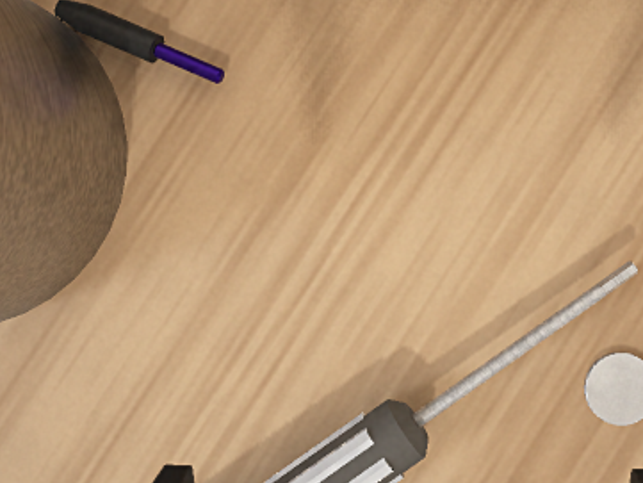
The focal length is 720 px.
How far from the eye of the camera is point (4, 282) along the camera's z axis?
0.528 feet

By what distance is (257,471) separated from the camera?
188 millimetres

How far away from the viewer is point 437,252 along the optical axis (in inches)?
7.18

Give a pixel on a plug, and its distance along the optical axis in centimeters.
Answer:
(130, 38), 18.4 centimeters

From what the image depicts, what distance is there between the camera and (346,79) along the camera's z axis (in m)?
0.185

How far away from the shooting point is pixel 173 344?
0.627ft

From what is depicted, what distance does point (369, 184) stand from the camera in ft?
0.605

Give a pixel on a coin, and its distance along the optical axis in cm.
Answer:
[620,389], 17.5 cm

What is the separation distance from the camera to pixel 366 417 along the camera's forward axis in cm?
17.4

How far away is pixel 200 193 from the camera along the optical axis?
0.624ft
